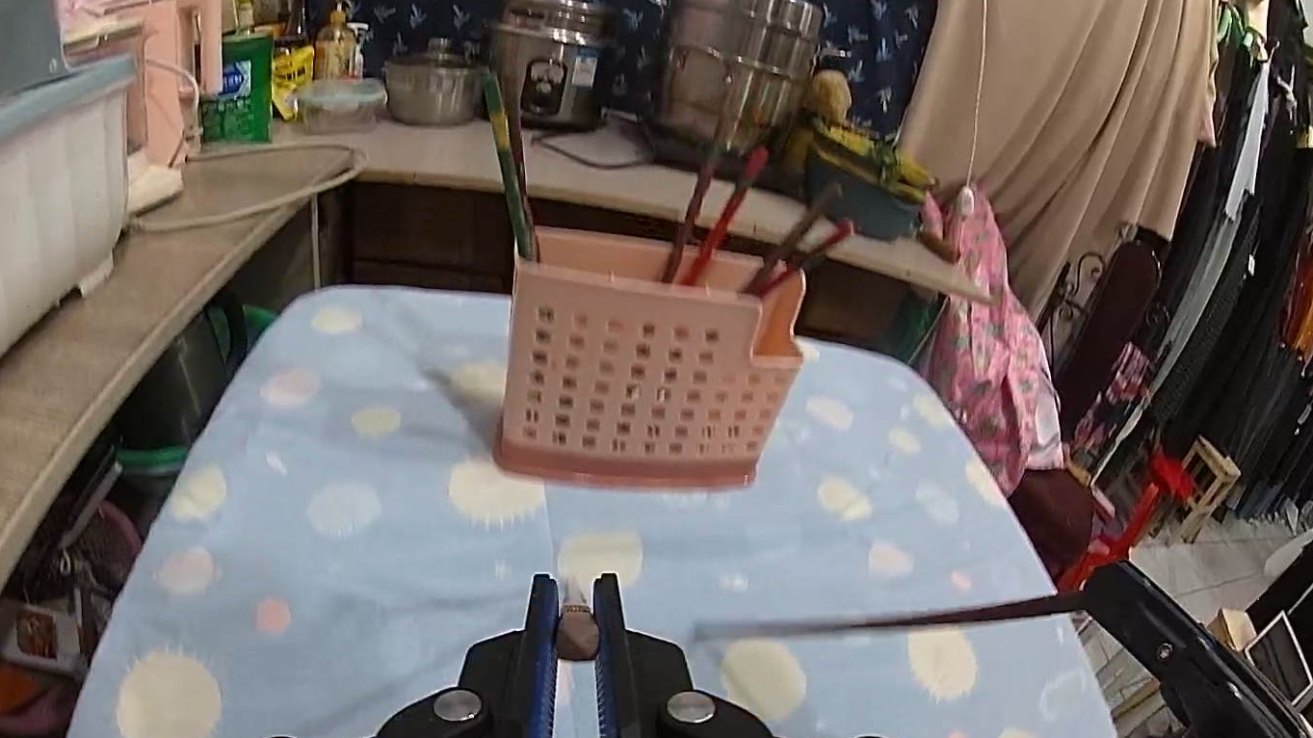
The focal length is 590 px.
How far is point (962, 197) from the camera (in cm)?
88.1
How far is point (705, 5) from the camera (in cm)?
76.3
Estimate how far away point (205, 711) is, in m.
0.23
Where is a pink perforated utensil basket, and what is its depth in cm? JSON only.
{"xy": [640, 382], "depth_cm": 34.4}
